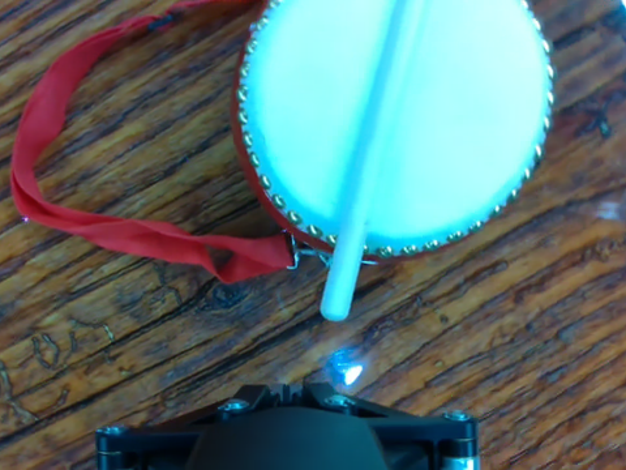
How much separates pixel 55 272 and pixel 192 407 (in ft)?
0.46

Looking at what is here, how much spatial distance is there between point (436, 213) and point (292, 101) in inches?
3.71

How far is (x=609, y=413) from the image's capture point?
0.44m

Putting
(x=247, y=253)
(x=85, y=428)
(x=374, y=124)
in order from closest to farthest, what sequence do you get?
1. (x=374, y=124)
2. (x=247, y=253)
3. (x=85, y=428)

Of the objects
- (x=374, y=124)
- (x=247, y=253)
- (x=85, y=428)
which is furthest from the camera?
(x=85, y=428)

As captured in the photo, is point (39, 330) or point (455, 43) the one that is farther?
point (39, 330)

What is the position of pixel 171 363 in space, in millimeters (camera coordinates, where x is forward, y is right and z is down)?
(431, -104, 95)

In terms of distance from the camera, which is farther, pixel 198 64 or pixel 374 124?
pixel 198 64

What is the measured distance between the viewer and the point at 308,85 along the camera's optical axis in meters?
0.30

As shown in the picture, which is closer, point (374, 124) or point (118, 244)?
point (374, 124)

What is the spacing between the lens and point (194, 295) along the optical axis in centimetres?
42.6

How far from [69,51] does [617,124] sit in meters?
0.38

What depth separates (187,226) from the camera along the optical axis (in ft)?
1.38

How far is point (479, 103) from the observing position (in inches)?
11.96

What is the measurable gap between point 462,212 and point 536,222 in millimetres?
141

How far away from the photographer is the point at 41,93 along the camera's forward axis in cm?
39.2

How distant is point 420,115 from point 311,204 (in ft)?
0.23

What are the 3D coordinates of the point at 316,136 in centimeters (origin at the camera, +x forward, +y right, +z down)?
(30.3, 0.2, -5.1)

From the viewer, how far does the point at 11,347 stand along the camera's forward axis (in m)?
0.43

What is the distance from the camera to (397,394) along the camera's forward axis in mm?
436

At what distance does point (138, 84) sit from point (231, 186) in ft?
0.31

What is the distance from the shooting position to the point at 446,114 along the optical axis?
0.30 meters

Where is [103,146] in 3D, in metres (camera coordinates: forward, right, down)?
(0.415, -0.148, -0.062)
